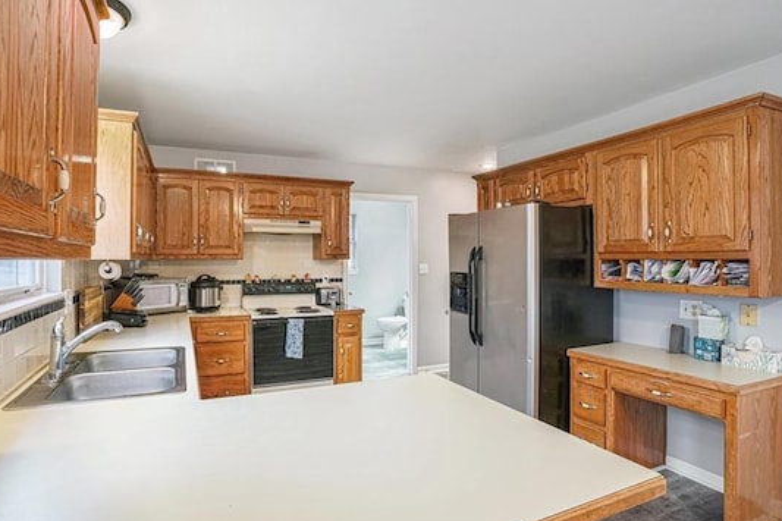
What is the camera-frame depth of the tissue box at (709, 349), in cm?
252.1
